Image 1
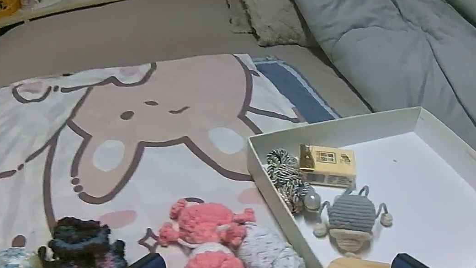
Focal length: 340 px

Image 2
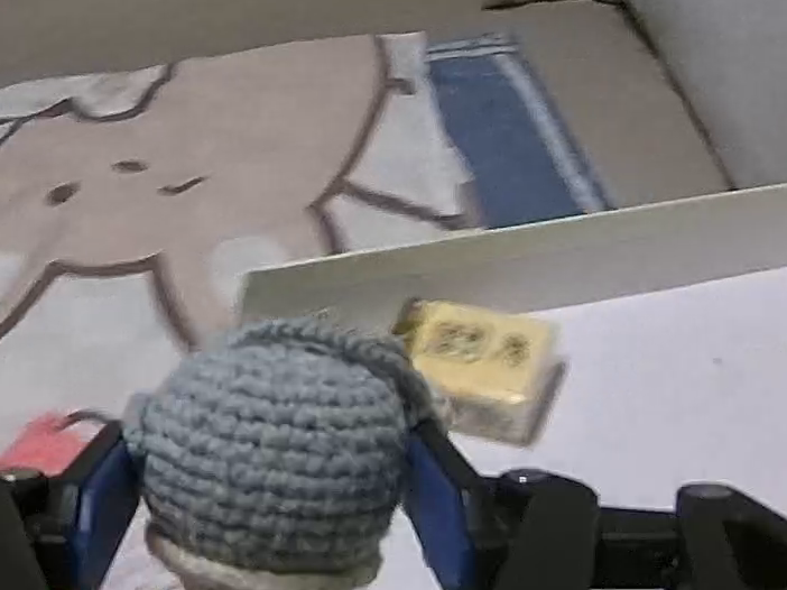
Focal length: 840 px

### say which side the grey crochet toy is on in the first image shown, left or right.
right

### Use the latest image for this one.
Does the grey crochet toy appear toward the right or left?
left

